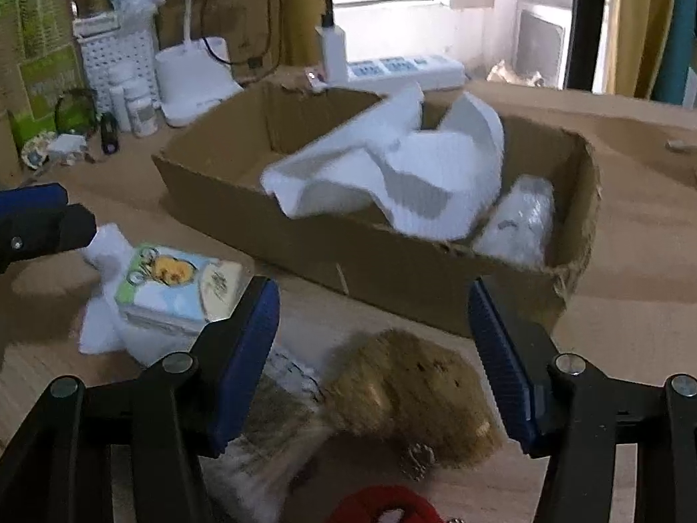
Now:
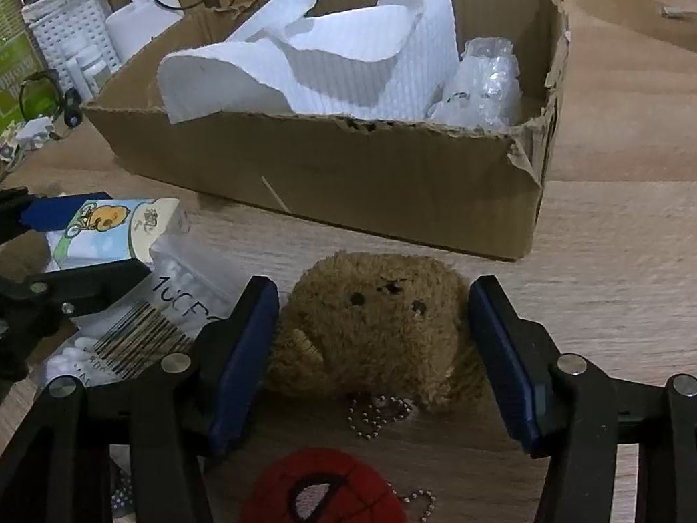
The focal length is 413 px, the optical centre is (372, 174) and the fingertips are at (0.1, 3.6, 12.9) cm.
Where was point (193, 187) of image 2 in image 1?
[254, 254]
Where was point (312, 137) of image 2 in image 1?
[407, 250]
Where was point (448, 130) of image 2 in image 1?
[516, 265]
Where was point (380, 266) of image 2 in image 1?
[429, 349]
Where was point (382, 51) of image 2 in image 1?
[459, 181]
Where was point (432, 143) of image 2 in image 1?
[499, 271]
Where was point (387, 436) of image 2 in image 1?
[432, 479]
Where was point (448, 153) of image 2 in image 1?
[508, 279]
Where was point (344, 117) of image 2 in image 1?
[438, 240]
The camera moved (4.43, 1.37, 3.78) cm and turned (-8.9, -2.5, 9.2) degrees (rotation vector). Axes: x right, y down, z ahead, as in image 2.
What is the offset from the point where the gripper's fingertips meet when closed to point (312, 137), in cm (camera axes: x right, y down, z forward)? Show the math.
In image 1: (407, 250)
Lens distortion: small
With the camera's turn undone = (407, 250) rotated by (8.9, 2.5, -9.2) degrees = (431, 178)
Parallax in x = 431 - 312 = 119 px
Pixels from centre = 431 - 372 = 59 px
Depth = (focal length * move right - pixels from centre * move ahead) / parallax = (413 * 4.43 - 59 * 3.78) / 119 = (1829.59 - 223.02) / 119 = 1606.57 / 119 = 13.5 cm
Right of the camera = (x - centre x) * depth / focal length = (312 - 372) * 13.5 / 413 = -2.0 cm
Down from the camera = (y - centre y) * depth / focal length = (137 - 174) * 13.5 / 413 = -1.2 cm
Offset = (right, down, depth) - fingertips = (-2.0, -1.2, 13.5) - (0.1, 3.6, 12.9) = (-2.1, -4.8, 0.6) cm
Between the fingers? no
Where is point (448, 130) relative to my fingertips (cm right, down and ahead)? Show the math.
In image 1: (516, 265)
Lens distortion: too large to triangulate
Estimated depth ~ 11.2 cm
Right of the camera = (x - centre x) * depth / focal length = (448 - 372) * 11.2 / 413 = 2.1 cm
Down from the camera = (y - centre y) * depth / focal length = (130 - 174) * 11.2 / 413 = -1.2 cm
Offset = (right, down, depth) - fingertips = (2.1, -1.2, 11.2) - (0.1, 3.6, 12.9) = (2.0, -4.8, -1.7) cm
Between the fingers? no
